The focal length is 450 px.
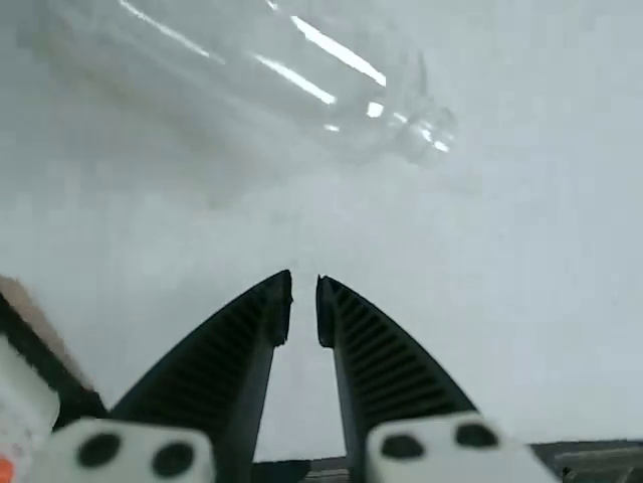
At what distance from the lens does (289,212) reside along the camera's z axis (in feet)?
0.599

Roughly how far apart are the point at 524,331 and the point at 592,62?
4.76 inches

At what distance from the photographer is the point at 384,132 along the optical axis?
0.583 ft

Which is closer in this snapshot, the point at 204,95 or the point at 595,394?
the point at 204,95

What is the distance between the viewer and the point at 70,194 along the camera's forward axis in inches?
6.68

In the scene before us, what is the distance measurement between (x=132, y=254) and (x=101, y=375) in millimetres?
57

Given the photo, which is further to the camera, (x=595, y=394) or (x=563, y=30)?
(x=595, y=394)

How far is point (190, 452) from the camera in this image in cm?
7.3

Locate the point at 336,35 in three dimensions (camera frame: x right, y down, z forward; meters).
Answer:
(0.001, -0.074, 0.164)

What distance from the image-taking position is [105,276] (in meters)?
0.181

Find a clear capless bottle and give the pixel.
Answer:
(252, 75)

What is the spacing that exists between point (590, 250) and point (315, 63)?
14.9 centimetres

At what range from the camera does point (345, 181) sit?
18.2 cm

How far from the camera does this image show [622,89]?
0.186 m

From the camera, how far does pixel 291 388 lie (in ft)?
0.688

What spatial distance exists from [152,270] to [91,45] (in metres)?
0.084

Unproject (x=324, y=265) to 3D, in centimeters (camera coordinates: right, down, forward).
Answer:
(-0.3, 1.0, 19.0)

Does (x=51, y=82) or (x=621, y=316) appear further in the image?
(x=621, y=316)
